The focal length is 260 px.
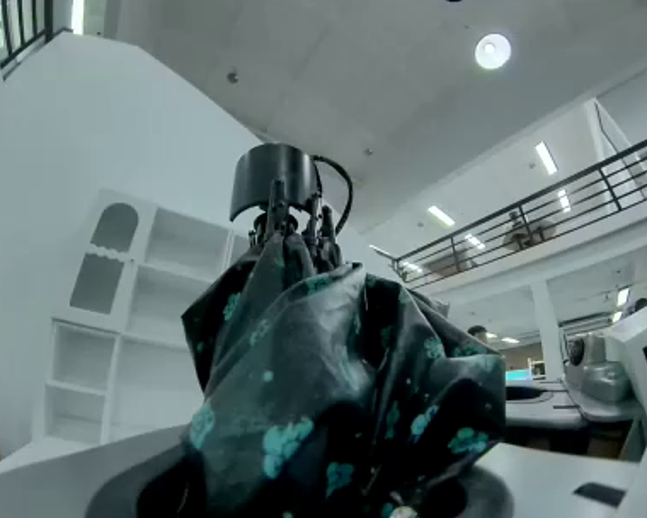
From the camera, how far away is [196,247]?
4.804 ft

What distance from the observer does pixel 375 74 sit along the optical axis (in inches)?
140.73

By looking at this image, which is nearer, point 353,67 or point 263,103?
point 353,67

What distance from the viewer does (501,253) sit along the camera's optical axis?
3819mm

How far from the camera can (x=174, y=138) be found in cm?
162.5

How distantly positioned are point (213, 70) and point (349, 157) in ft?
9.21

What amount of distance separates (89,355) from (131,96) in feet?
6.23

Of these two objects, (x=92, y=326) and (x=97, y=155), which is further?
(x=97, y=155)

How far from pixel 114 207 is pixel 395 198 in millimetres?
5105

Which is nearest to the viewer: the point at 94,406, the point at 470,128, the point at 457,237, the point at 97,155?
the point at 94,406

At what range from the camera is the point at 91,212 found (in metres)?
0.95

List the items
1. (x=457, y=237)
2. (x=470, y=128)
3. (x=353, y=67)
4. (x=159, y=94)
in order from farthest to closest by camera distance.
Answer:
(x=457, y=237)
(x=470, y=128)
(x=353, y=67)
(x=159, y=94)

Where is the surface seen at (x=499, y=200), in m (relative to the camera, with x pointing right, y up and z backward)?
(3.218, 1.143, -4.291)

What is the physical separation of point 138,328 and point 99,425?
0.53 metres

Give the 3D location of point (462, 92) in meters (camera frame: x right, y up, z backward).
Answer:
(2.179, 2.635, -3.540)

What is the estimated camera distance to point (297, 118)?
13.892ft

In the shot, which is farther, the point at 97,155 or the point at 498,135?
the point at 498,135

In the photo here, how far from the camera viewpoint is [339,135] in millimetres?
4511

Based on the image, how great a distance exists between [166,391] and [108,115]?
190.7 centimetres

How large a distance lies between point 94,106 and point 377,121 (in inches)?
160.38

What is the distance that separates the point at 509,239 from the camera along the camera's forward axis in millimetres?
3765

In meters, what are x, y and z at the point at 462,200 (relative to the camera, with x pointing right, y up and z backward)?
(2.654, 1.169, -4.686)

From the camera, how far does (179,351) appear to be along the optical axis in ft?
3.93
